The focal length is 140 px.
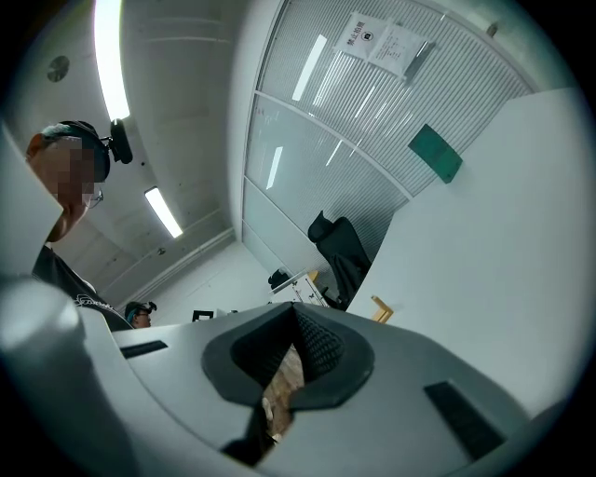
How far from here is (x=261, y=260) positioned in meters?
3.44

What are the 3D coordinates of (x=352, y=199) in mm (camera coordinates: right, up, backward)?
(450, 274, -1073)

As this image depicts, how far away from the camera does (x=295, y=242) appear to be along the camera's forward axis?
196.3cm

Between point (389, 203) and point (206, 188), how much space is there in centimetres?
349.0

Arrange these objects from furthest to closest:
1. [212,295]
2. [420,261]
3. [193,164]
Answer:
[212,295] → [193,164] → [420,261]

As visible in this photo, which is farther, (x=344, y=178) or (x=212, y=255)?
(x=212, y=255)

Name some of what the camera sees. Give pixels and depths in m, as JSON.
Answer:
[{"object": "tan holder", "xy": [383, 309], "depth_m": 0.290}]

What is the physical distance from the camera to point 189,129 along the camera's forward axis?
1669 mm

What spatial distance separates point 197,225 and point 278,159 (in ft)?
8.72

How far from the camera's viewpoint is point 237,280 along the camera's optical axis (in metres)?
3.25

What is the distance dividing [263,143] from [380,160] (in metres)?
1.19

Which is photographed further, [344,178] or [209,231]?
[209,231]

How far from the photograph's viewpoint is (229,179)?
2205 millimetres

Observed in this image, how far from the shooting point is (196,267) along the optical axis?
3116mm

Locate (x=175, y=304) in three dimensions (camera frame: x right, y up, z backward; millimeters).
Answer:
(-2875, -1674, -2533)

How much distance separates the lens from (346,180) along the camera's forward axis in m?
1.02

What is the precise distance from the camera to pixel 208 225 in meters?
3.32

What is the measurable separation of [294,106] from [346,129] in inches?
19.03
